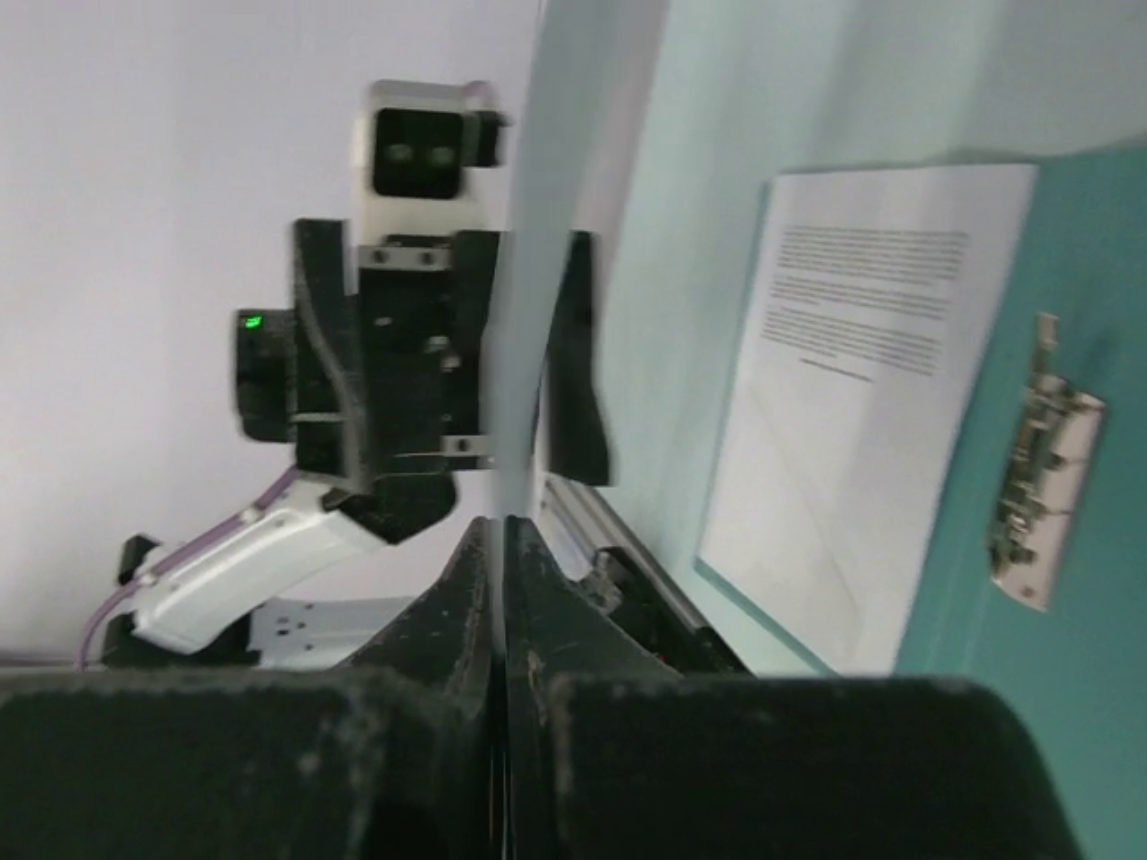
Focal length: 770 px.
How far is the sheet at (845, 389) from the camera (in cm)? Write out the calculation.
Real size ≈ 29.6 cm
Opposite edges: (780, 626), (906, 170)
Apparent size = √((906 - 780)² + (626 - 170)²) = 473 px
Depth = focal length · real size / apparent size = 770 · 29.6 / 473 = 48.2 cm
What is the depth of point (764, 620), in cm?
53.7
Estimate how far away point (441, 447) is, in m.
0.32
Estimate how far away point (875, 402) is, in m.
0.45
